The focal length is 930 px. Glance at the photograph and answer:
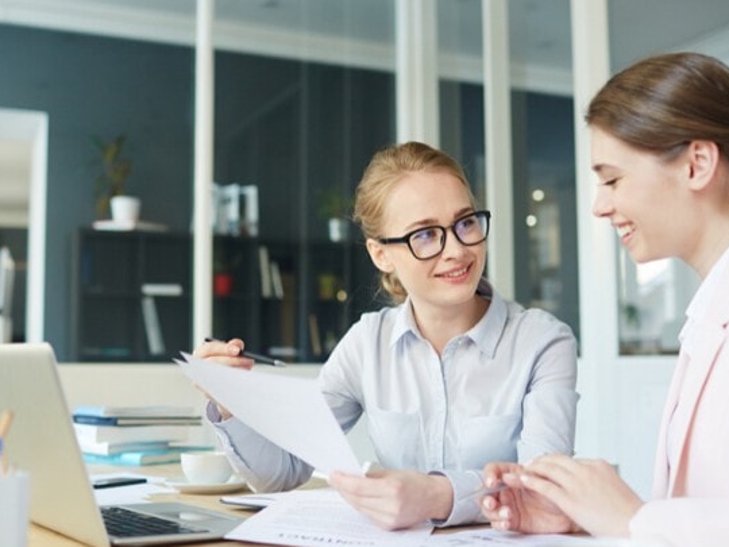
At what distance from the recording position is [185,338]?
4.25 metres

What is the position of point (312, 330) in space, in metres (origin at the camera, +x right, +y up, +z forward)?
(-0.25, -0.27, 4.42)

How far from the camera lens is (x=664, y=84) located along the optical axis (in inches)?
48.8

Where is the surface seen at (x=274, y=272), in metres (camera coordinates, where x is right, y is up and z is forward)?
(-0.43, 0.01, 4.41)

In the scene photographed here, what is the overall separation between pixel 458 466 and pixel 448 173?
548 mm

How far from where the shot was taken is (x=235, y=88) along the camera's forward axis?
4.42 metres

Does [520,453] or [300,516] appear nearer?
[300,516]

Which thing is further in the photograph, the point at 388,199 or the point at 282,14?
the point at 282,14

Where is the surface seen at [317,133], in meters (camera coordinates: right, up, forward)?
(-0.22, 0.68, 4.51)

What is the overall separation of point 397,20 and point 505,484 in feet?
12.6

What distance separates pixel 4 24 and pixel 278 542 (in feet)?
12.3

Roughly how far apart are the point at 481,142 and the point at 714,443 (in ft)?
9.80

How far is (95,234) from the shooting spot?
4245mm

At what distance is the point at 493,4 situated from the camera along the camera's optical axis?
403 centimetres

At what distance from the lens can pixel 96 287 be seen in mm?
4207

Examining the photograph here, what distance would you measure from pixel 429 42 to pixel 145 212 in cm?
160

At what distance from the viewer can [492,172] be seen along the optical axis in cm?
390

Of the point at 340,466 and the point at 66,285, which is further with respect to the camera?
the point at 66,285

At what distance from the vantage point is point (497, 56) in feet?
13.1

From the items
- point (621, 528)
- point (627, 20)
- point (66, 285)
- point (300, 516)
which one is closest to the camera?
point (621, 528)

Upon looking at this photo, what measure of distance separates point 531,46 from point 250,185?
56.9 inches

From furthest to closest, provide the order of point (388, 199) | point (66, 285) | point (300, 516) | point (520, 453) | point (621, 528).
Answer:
point (66, 285), point (388, 199), point (520, 453), point (300, 516), point (621, 528)

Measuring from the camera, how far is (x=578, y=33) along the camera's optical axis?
136 inches
